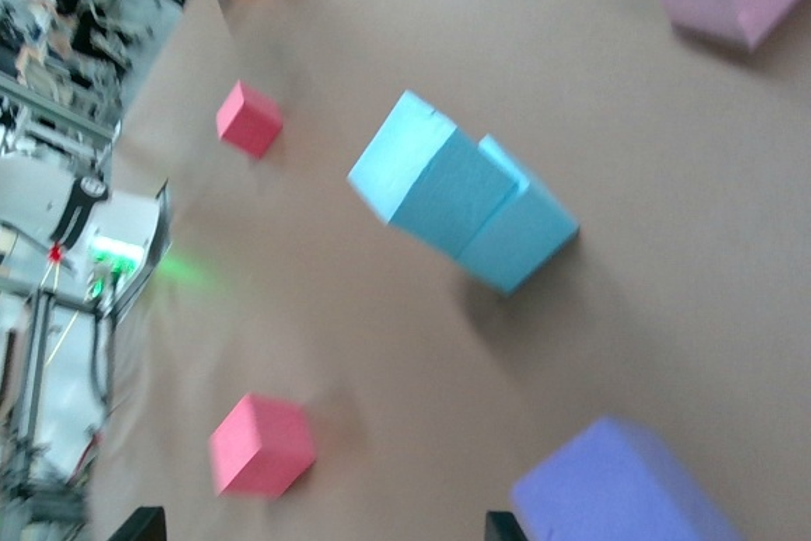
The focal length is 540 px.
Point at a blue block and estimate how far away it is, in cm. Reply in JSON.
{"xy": [423, 175], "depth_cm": 28.9}
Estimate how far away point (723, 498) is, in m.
0.248
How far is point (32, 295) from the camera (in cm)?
101.9
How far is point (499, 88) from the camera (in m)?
0.437
